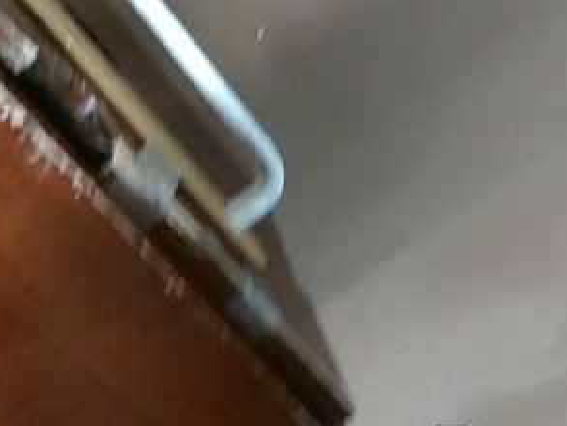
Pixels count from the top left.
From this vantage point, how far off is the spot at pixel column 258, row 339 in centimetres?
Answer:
~26.6 cm
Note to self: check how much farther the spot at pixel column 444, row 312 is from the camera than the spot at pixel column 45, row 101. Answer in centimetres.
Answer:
~32.3 cm
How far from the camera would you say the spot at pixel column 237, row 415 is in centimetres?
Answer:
~27.0 cm
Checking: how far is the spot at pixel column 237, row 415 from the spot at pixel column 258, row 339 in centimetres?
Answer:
~2.8 cm
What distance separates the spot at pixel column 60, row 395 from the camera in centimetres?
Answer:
~25.1 cm
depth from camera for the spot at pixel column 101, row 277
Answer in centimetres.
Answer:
~23.4 cm
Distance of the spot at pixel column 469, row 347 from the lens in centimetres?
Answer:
~55.9 cm
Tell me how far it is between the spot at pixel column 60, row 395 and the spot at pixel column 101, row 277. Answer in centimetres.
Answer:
~4.7 cm
